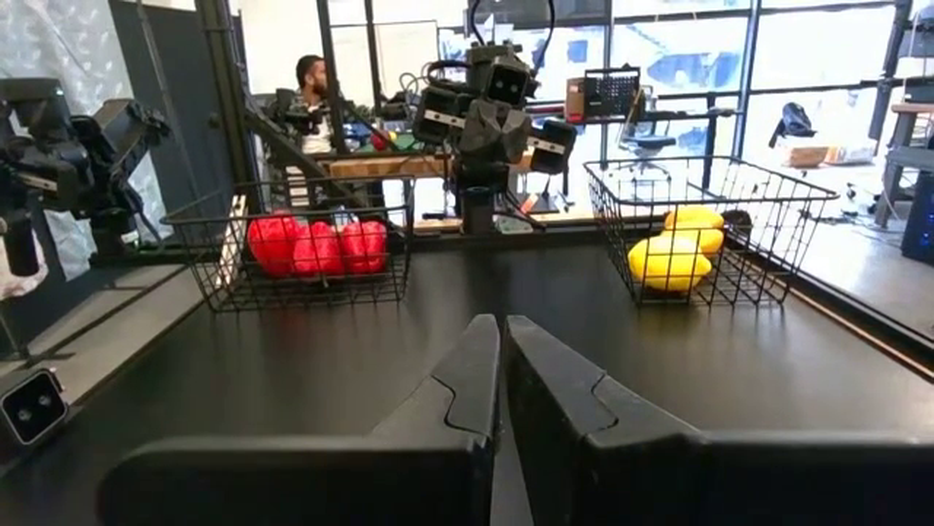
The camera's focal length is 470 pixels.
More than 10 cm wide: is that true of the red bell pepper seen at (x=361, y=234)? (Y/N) N
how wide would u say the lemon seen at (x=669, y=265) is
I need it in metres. 0.089 m
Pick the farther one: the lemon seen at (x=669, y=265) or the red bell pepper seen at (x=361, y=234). the red bell pepper
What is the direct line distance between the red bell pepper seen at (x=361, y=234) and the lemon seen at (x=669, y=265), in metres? 0.409 m
